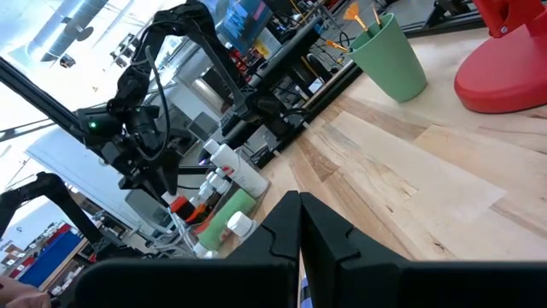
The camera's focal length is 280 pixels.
Tell me the distance between the camera and the bottle at (225, 158). Answer in a sentence.
Along the camera's viewing axis, the bottle at (225, 158) is 594 millimetres out.
Tell me the distance between the camera and the green cup. Answer in a sentence.
Along the camera's viewing axis, the green cup is 410 millimetres out.
Sanity check: how long is the bottle at (225, 158) really? Answer in a sentence.
From one end to the other, the bottle at (225, 158) is roughly 166 millimetres.
